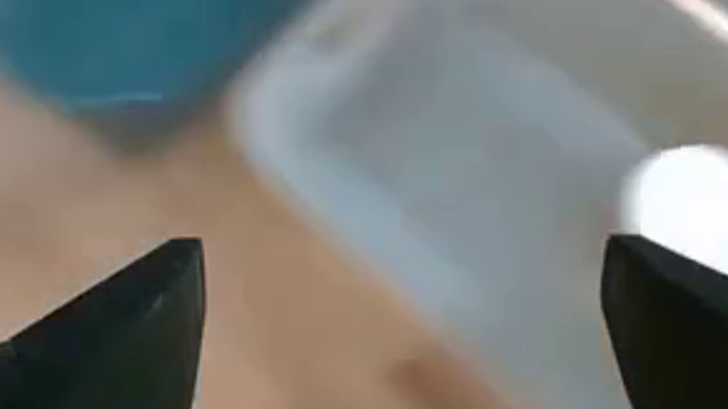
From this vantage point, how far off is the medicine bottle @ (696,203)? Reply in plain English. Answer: The camera is 28.0 cm from the medicine bottle @ (696,203).
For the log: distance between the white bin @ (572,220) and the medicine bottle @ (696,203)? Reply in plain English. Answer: Estimated: 6.7 cm.
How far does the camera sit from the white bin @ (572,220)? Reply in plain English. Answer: It's about 34.1 cm away.
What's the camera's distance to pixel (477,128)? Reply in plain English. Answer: Looks like 35.4 cm.
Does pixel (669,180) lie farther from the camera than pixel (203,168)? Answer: nope
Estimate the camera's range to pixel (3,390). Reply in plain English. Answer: Looks like 6.5 cm.
